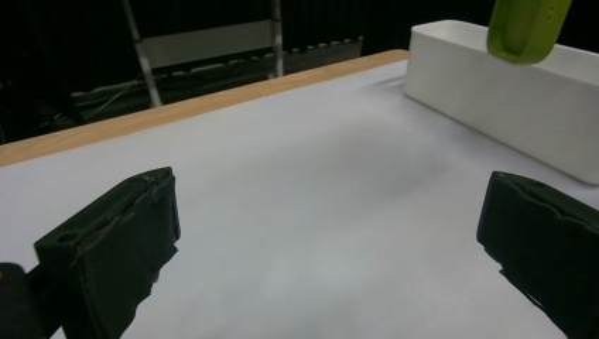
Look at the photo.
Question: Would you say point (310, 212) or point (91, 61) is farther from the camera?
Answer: Point (91, 61) is more distant.

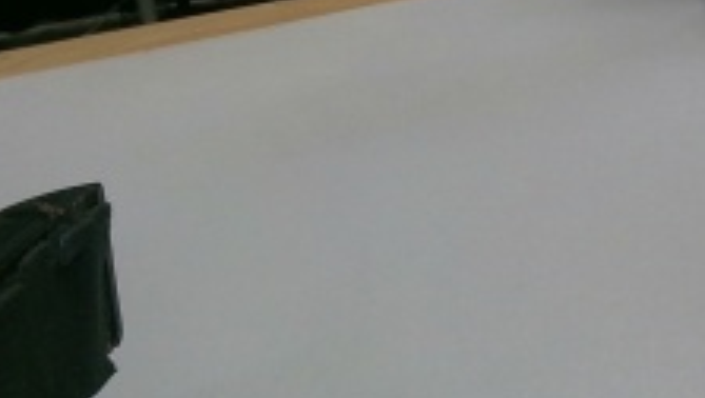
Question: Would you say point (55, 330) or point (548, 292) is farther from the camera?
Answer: Point (548, 292) is more distant.

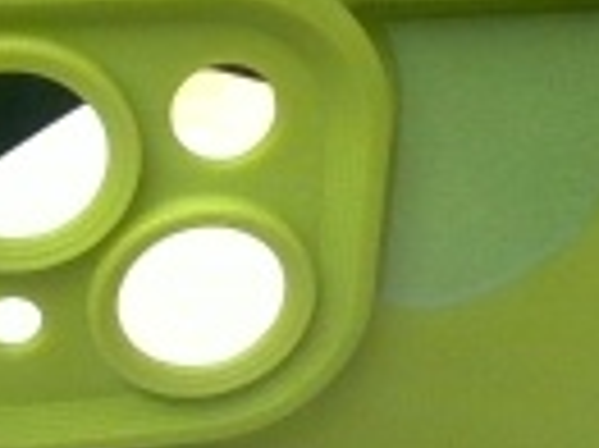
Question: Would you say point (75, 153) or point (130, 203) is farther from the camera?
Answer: Point (75, 153) is more distant.

